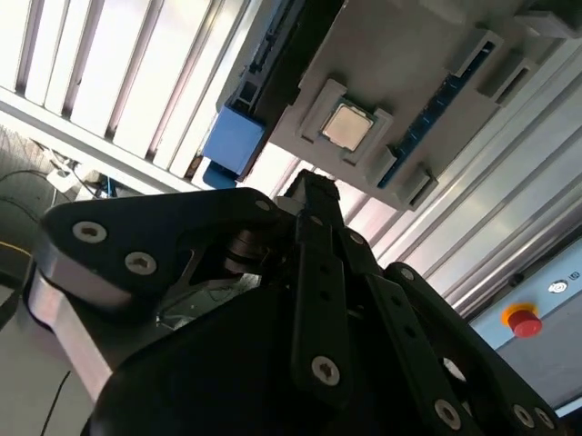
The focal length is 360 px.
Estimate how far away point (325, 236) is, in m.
0.114
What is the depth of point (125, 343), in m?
0.067
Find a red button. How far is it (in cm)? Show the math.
Position in the image: (524, 322)
Edge pixels: (517, 310), (532, 335)
Apparent span = √((532 - 517)² + (335 - 310)²) = 29 px
True span ≈ 2.9 cm
Depth = focal length × true span / apparent span = 360 × 2.9 / 29 = 36.0 cm
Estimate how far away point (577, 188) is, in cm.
34.7
